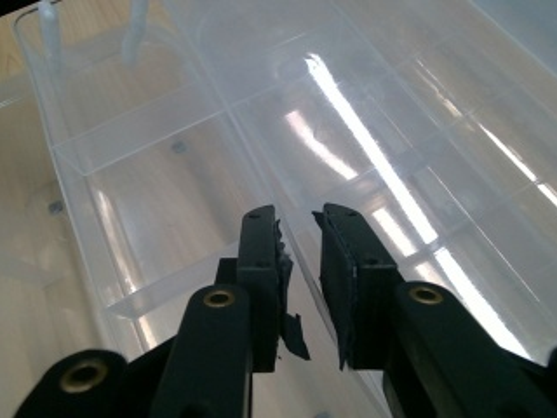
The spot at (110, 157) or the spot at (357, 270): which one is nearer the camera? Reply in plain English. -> I'd say the spot at (357, 270).
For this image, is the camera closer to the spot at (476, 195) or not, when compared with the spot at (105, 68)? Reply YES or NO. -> YES
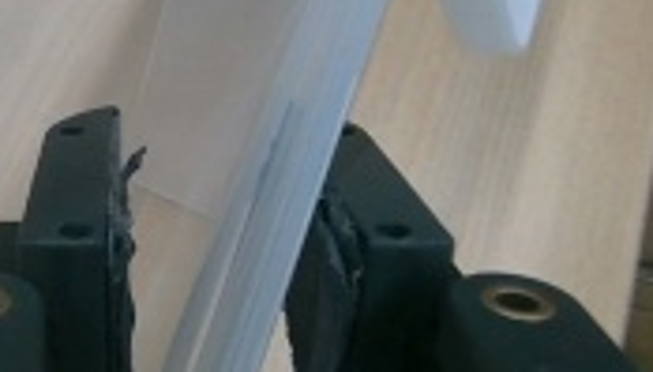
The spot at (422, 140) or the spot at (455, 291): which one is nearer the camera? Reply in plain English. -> I'd say the spot at (455, 291).
